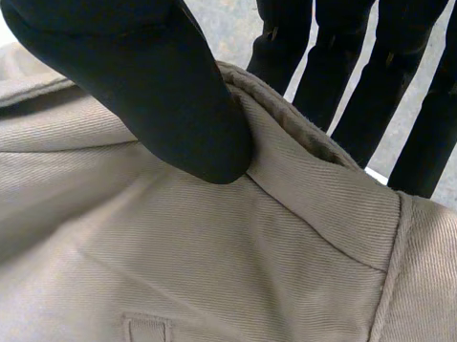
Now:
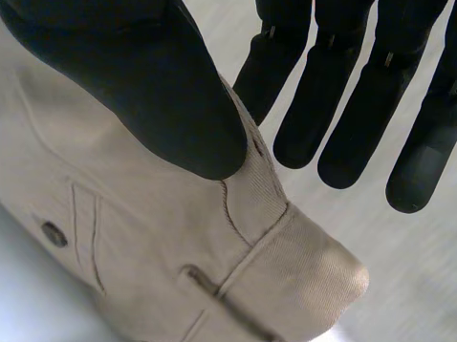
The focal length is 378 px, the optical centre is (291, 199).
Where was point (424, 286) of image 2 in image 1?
out of view
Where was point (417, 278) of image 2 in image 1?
out of view
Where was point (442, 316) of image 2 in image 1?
out of view
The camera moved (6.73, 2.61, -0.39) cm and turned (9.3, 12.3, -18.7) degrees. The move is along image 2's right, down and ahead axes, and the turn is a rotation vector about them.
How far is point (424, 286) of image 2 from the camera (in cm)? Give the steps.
In image 1: out of view, so can't triangulate
Estimated depth: about 57.8 cm
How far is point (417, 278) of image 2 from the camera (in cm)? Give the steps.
In image 1: out of view, so can't triangulate
Estimated depth: about 58.2 cm
